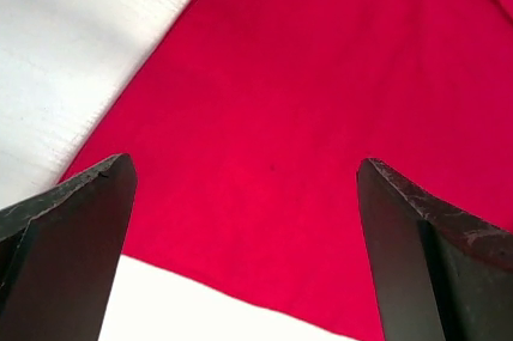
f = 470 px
Q: What left-right shift would put the TCP in line with the cloth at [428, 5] (millimetres)? Roughly is fine.
A: 102 to the right
Q: how far ahead of the gripper tips is the cloth along its axis
In millimetres, please. Roughly is fine. Digits only.
A: 142
